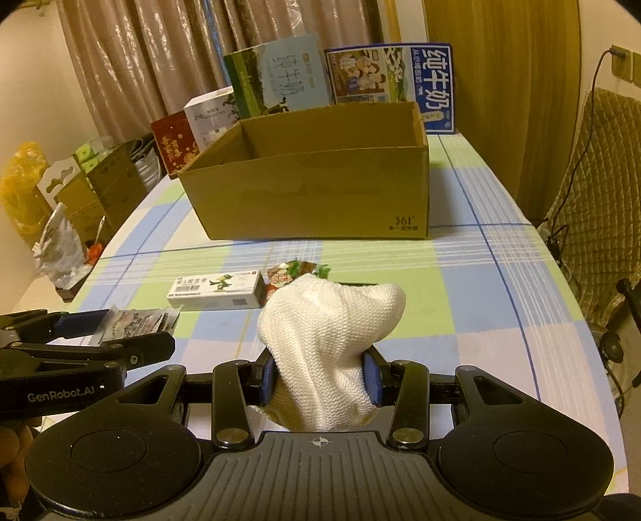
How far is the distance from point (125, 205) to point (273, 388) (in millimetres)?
1465

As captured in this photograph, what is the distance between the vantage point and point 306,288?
0.14 metres

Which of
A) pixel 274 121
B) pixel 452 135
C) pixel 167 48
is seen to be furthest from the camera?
pixel 167 48

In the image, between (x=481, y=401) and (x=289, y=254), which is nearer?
(x=481, y=401)

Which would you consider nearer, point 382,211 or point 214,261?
point 382,211

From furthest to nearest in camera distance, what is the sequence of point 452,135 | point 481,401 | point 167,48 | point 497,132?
1. point 167,48
2. point 497,132
3. point 452,135
4. point 481,401

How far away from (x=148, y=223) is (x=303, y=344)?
60.1 centimetres

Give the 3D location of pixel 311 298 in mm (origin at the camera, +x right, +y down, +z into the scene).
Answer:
(-3, 9, 128)

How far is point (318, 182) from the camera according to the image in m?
0.34

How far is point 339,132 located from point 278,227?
223mm

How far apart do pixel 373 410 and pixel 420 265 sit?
260 millimetres

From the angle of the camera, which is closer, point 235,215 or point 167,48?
point 235,215

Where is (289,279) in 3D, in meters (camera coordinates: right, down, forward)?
(-0.035, 0.002, 0.349)

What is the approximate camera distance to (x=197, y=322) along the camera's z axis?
34.9 centimetres

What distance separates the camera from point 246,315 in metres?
0.34

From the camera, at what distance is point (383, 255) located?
37.3 cm

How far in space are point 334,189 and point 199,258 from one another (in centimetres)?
23.9

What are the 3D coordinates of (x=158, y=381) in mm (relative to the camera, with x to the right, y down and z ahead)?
(-50, 32, 80)

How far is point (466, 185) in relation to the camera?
449 mm

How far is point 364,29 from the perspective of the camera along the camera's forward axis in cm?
106.6

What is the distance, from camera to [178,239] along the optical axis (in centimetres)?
49.7

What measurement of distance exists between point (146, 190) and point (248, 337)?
149.3 centimetres

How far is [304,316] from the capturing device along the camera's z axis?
0.403 feet
